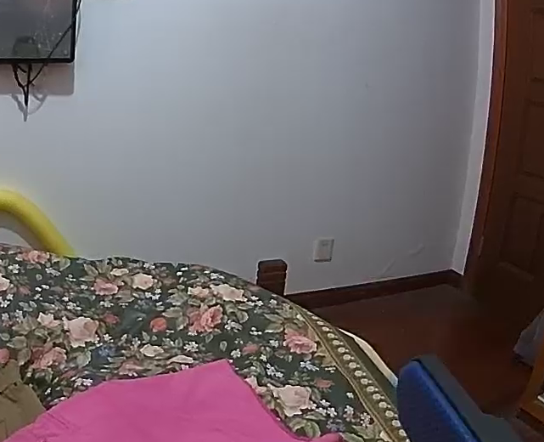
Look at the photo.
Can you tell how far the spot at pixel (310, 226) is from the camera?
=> That's 210.5 centimetres.
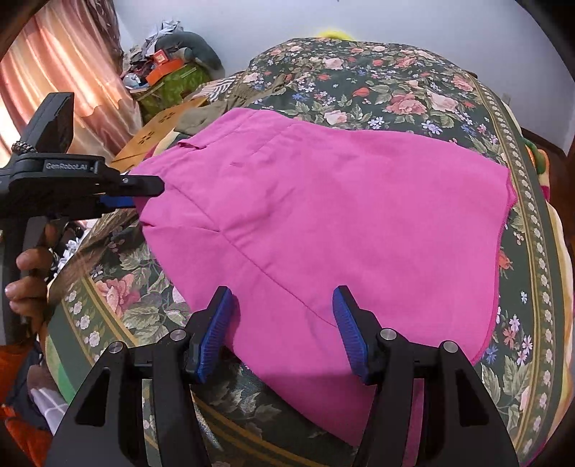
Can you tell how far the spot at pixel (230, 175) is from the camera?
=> That's 17.6 centimetres.
